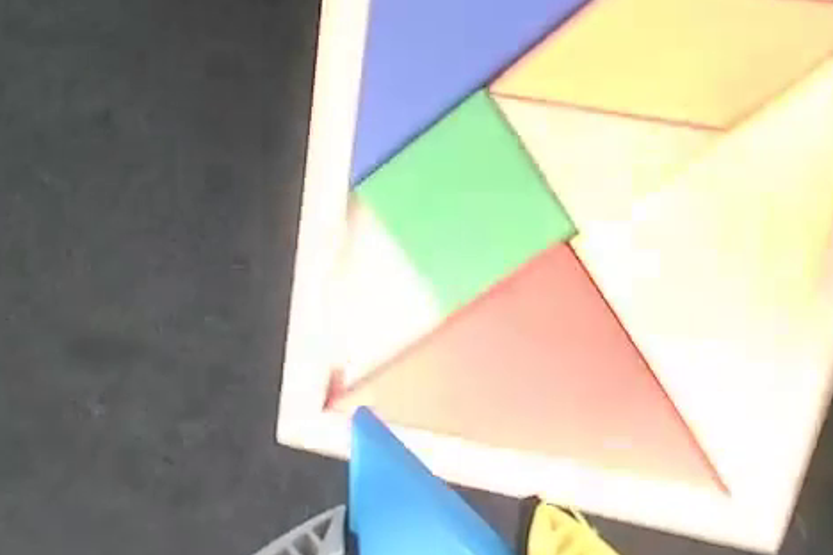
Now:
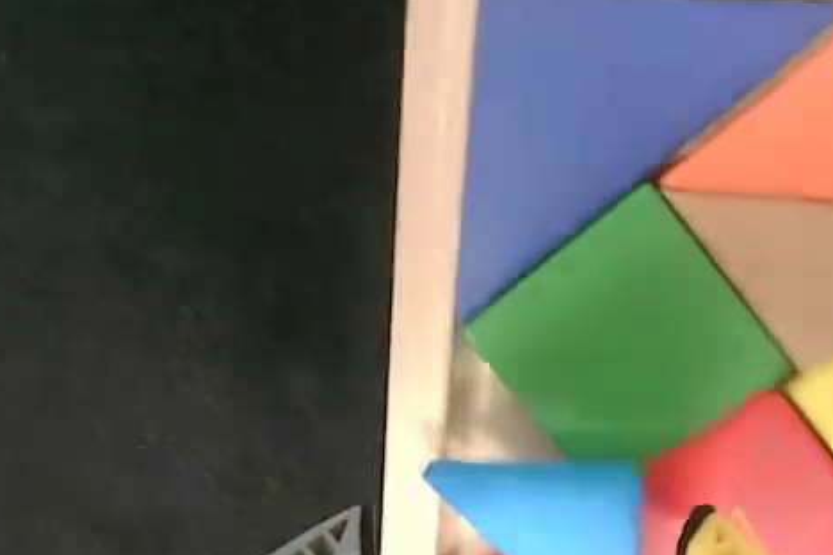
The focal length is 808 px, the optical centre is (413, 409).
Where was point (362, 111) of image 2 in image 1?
[291, 26]
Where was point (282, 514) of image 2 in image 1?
[215, 337]
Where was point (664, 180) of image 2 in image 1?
[493, 88]
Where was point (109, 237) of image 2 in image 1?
[96, 109]
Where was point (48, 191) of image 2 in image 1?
[52, 70]
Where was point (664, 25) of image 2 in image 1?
out of view
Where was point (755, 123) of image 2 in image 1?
[549, 52]
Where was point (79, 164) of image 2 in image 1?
[78, 51]
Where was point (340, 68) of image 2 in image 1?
out of view
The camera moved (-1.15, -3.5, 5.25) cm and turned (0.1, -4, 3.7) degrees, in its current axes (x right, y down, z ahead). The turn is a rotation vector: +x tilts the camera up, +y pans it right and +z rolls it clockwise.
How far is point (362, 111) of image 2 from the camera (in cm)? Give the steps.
Same point in image 1: (291, 26)
Lens distortion: small
Without the rotation = (291, 26) rotated by (-0.1, 4, -3.7) degrees = (324, 38)
Disparity in y = 38 - 111 = -73 px
Pixels from centre = 38 - 409 = -371 px
Depth = (focal length · move down - pixels from centre · move ahead) / disparity = (808 · (-3.5) - (-371) · 5.25) / (-73) = (-2828 - (-1947.75)) / (-73) = -880.25 / (-73) = 12.1 cm
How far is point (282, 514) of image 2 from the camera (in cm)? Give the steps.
Same point in image 1: (215, 337)
Lens distortion: small
Without the rotation = (215, 337) rotated by (-0.1, 4, -3.7) degrees = (270, 350)
Disparity in y = 350 - 514 = -164 px
Pixels from centre = 350 - 409 = -59 px
Depth = (focal length · move down - pixels from centre · move ahead) / disparity = (808 · (-3.5) - (-59) · 5.25) / (-164) = (-2828 - (-309.75)) / (-164) = -2518.25 / (-164) = 15.4 cm
